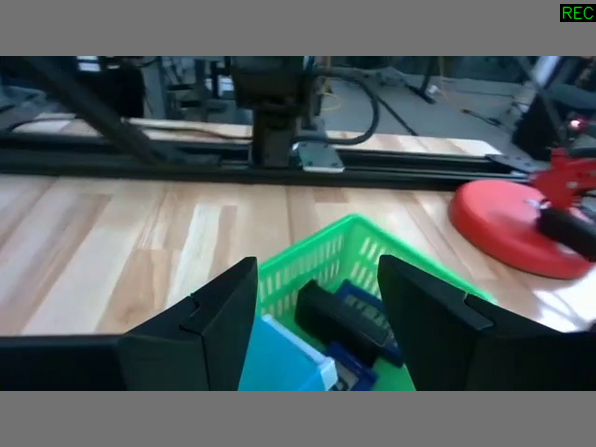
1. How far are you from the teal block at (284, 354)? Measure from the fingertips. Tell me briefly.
About 7.5 cm from the teal block at (284, 354).
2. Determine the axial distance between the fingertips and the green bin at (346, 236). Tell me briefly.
The green bin at (346, 236) is 12.4 cm ahead.
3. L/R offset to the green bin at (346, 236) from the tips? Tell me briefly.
Close to 2.7 cm to the right.
